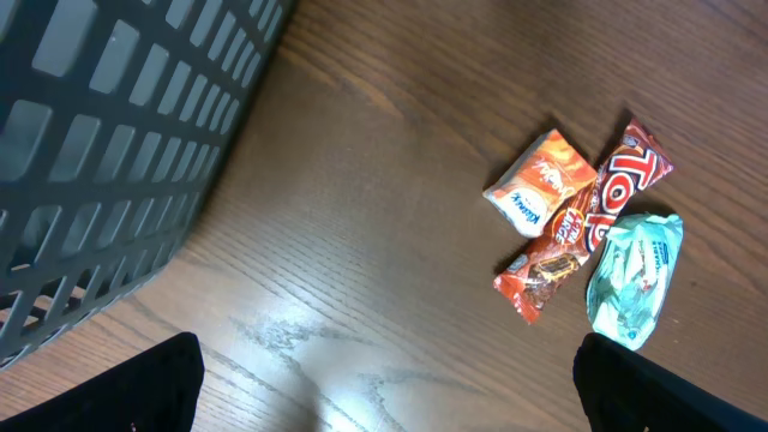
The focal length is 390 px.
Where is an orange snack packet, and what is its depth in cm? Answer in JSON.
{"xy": [550, 173], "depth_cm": 29.8}
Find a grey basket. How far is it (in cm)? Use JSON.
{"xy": [129, 73], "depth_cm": 14.9}
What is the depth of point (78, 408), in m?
0.06
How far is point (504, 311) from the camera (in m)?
0.34
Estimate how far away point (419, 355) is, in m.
0.34
